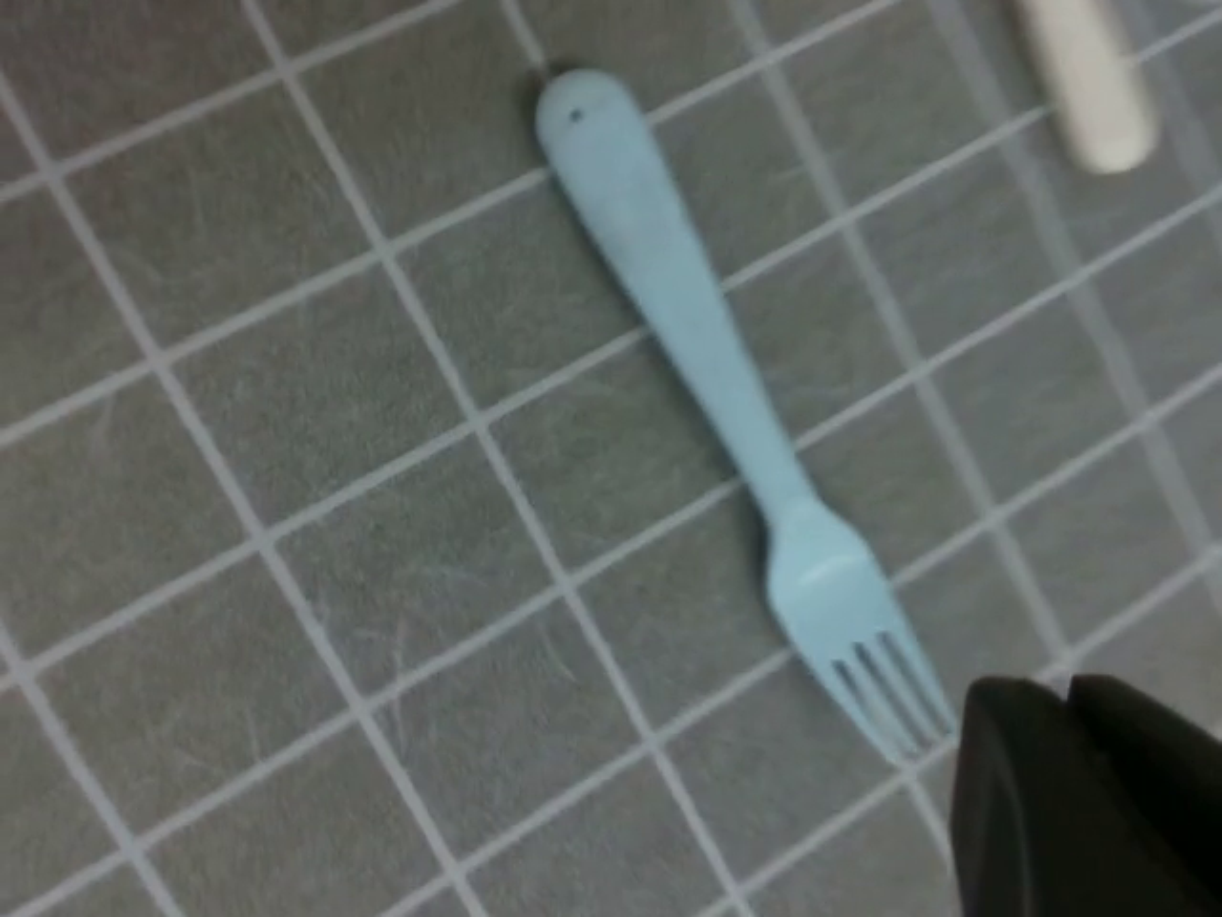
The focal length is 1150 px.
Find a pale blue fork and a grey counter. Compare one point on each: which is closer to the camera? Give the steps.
Pale blue fork: at (737, 411), depth ≈ 26.9 cm
Grey counter: at (251, 478), depth ≈ 24.1 cm
Comparison: 24.1 < 26.9
Closer: grey counter
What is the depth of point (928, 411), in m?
0.286
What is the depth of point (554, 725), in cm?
25.8
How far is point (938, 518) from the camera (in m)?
0.285
